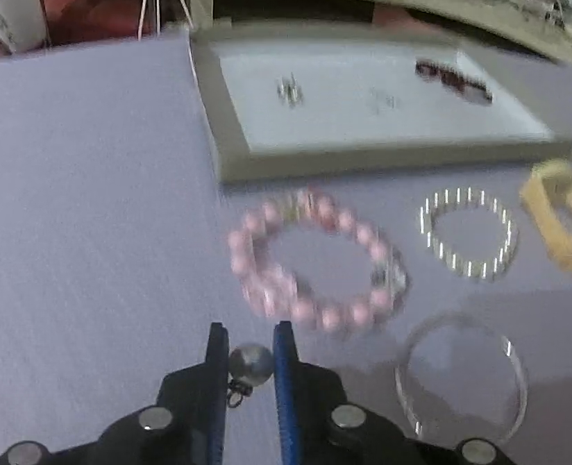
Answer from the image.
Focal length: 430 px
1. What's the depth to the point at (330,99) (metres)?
about 0.328 metres
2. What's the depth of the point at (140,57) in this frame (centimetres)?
about 36.1 centimetres
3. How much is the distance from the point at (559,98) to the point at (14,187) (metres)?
about 0.560 metres
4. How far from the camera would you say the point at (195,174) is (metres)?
about 0.253 metres
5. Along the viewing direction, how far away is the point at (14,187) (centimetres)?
about 23.1 centimetres
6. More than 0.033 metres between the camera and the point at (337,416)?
yes
